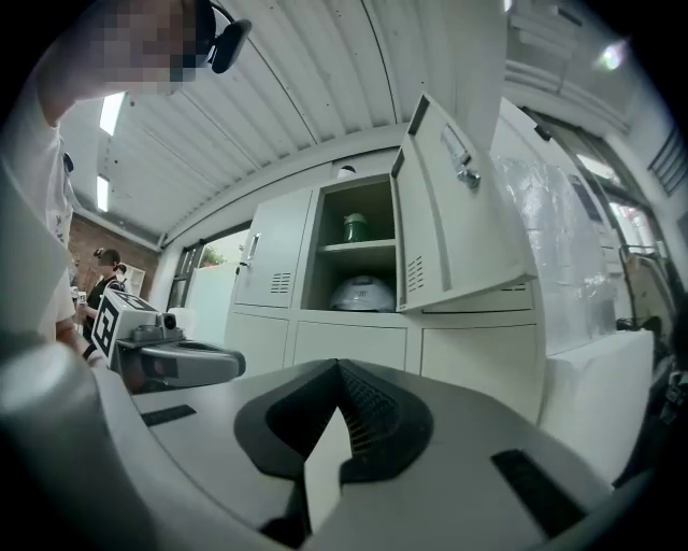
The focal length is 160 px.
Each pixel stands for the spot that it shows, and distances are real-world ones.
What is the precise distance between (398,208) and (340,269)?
0.984 ft

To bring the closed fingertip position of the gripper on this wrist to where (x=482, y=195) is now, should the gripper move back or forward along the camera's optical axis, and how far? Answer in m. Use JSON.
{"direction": "forward", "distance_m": 0.033}

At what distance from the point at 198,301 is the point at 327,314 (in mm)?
2766

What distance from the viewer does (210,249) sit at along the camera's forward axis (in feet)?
7.925

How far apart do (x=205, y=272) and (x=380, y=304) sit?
2.842m

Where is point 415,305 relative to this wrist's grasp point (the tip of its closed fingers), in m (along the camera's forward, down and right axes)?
(0.171, -0.003, 0.143)

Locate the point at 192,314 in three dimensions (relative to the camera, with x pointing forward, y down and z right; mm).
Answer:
(1228, 358, -1417)

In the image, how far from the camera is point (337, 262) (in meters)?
0.560

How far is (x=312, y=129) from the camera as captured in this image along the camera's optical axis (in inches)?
44.48

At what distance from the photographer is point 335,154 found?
1.199m

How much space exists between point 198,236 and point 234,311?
10.366ft

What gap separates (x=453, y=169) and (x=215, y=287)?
261.0cm

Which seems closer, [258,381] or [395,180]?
[258,381]

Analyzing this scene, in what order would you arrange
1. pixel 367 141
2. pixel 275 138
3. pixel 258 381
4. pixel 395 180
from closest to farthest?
pixel 258 381 → pixel 395 180 → pixel 367 141 → pixel 275 138

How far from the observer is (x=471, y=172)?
0.149 metres

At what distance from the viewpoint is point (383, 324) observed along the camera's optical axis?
32.2cm

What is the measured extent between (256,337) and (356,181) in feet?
1.907

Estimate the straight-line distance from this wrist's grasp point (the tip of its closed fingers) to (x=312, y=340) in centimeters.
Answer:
28.5

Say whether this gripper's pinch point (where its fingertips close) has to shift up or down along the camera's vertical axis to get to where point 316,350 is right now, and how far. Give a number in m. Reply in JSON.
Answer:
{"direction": "down", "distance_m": 0.115}

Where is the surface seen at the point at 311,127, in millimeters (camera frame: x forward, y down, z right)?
(1111, -1307, -254)

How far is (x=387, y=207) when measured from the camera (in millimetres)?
568

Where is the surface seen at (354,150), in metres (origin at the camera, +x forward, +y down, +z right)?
(1.149, -1.058, 0.114)

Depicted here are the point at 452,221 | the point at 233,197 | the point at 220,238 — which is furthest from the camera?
the point at 220,238

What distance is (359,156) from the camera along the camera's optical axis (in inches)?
47.52

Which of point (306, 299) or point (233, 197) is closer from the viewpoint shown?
point (306, 299)

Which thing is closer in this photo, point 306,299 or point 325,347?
point 325,347

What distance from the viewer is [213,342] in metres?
1.681
